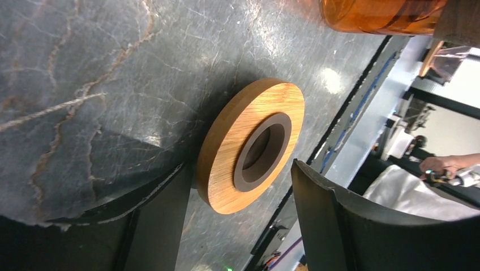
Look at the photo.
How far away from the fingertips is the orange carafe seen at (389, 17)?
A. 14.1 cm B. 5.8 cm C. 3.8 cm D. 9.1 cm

A. 14.1 cm

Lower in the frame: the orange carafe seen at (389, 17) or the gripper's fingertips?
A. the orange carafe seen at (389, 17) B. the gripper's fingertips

B. the gripper's fingertips

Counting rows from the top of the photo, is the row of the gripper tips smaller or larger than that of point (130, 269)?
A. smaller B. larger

A. smaller

